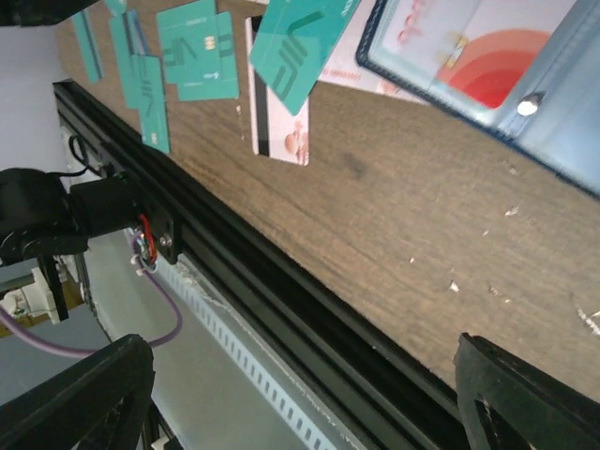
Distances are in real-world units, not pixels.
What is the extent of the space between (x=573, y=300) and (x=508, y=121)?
7.6 cm

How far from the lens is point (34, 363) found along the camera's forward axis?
10.683 feet

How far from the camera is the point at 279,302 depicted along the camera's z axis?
0.958 feet

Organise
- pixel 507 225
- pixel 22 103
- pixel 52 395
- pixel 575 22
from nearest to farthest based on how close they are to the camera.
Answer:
pixel 52 395 < pixel 575 22 < pixel 507 225 < pixel 22 103

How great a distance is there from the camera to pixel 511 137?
13.5 cm

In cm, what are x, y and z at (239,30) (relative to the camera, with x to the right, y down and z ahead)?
(-3.8, -12.6, 23.5)

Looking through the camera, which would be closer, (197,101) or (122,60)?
(197,101)

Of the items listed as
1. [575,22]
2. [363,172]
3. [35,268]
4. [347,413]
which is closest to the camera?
[575,22]

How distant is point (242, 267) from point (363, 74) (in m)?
0.195

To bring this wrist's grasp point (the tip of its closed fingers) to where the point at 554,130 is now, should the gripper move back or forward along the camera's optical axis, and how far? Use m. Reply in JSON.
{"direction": "forward", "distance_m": 0.028}

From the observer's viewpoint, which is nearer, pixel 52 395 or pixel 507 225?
pixel 52 395

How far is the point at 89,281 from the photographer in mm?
827

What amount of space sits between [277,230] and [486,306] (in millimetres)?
147

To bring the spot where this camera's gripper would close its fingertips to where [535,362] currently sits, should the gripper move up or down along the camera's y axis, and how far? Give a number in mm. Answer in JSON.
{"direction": "down", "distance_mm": 27}

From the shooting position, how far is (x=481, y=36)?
0.419ft

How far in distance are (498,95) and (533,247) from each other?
0.209 feet

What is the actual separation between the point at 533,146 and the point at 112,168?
17.93 inches

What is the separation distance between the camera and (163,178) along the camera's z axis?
385 millimetres

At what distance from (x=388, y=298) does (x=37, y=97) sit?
2.113 feet

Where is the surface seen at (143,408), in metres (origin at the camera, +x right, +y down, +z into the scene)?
(-0.039, 0.047, 0.093)

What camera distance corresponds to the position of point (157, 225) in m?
0.402

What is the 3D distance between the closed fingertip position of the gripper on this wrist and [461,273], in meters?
0.112

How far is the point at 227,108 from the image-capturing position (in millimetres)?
269

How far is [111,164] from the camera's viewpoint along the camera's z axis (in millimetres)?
454

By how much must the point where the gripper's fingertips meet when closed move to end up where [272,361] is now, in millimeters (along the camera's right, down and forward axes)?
(-24, 86, 227)

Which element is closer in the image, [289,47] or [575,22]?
[575,22]

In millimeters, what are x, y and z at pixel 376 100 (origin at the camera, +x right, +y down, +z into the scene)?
(39, -61, 180)
